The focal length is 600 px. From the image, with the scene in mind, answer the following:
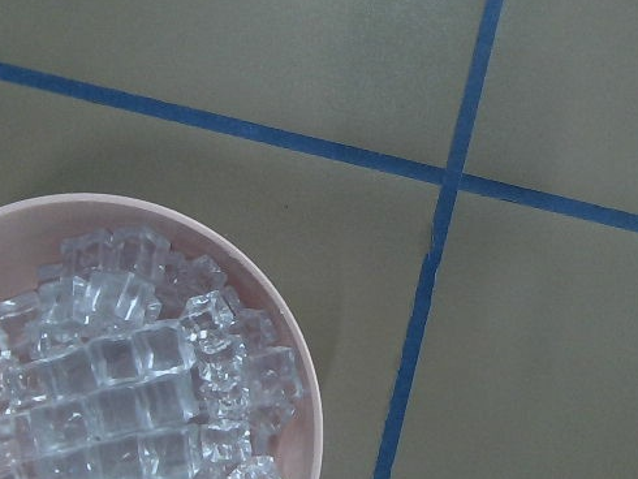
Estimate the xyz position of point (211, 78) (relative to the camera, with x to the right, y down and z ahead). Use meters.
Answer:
(-0.062, -0.094, 0.358)

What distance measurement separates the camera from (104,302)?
0.29 m

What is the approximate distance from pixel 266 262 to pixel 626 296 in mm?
212

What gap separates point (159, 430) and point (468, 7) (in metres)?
0.29

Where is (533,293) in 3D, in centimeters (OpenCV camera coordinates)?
(12.5, 3.2, 34.6)

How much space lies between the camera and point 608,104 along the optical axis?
13.81 inches

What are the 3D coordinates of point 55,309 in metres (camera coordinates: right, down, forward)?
(-0.126, 0.033, 0.292)

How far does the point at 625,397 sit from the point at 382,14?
0.27 m

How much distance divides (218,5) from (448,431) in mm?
282

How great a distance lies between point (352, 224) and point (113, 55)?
0.558 feet

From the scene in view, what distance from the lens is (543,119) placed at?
35.1 cm

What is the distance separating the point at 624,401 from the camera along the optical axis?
13.41 inches

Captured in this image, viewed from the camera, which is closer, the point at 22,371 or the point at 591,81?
the point at 22,371

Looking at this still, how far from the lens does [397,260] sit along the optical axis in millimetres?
349

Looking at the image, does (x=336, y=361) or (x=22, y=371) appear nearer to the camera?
(x=22, y=371)

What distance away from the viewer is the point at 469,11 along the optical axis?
1.168 feet

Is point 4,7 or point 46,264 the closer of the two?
point 46,264

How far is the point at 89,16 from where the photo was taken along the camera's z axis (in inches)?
14.25

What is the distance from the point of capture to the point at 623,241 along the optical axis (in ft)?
1.14

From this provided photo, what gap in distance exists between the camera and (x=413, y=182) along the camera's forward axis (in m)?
0.35

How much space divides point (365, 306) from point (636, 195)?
172mm
